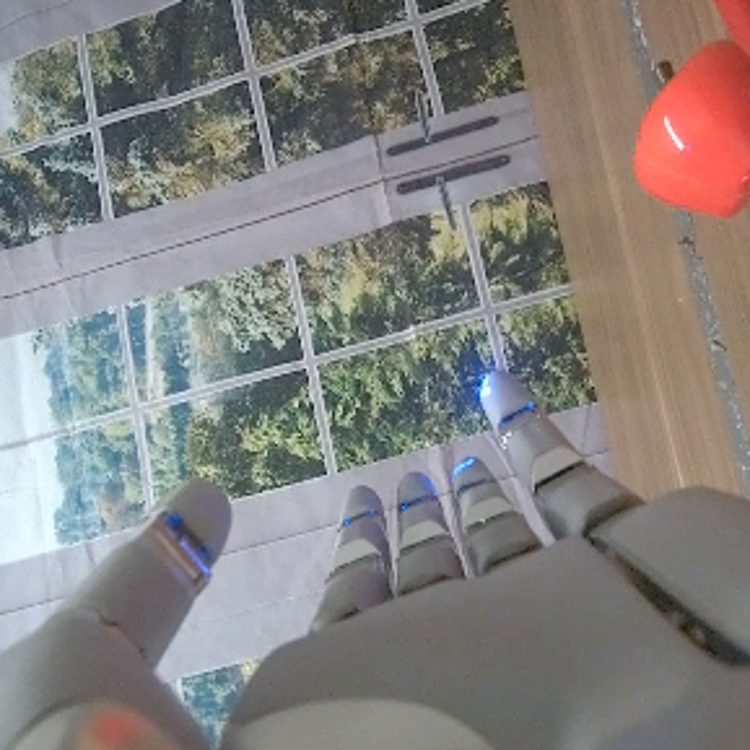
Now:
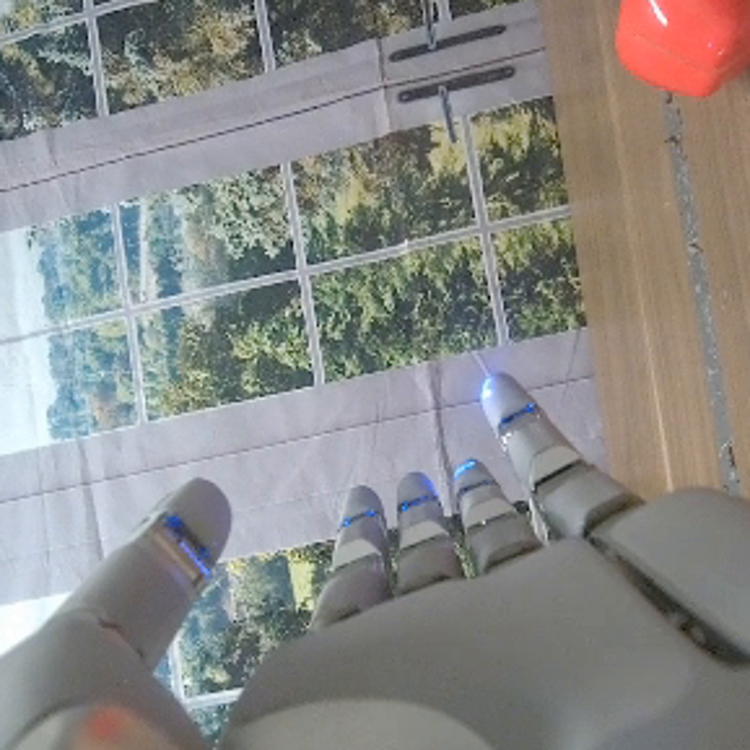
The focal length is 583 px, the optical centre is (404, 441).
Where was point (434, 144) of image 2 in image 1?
[435, 231]
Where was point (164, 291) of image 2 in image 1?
[172, 388]
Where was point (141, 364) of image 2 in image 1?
[150, 462]
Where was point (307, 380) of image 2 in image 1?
[318, 470]
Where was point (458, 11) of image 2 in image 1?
[451, 106]
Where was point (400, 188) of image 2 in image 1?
[404, 275]
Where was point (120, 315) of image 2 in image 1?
[128, 413]
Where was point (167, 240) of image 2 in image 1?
[173, 336]
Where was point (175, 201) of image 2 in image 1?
[180, 298]
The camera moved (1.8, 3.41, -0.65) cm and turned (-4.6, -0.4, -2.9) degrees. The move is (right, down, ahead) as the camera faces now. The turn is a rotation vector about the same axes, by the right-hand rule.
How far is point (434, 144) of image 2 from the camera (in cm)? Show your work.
Match in image 1: (435, 231)
Lens distortion: small, but non-square pixels can throw off triangulation
Estimated depth ~ 61.6 cm
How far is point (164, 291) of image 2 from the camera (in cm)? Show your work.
Match in image 1: (172, 388)
Lens distortion: small, but non-square pixels can throw off triangulation
Estimated depth ~ 63.2 cm
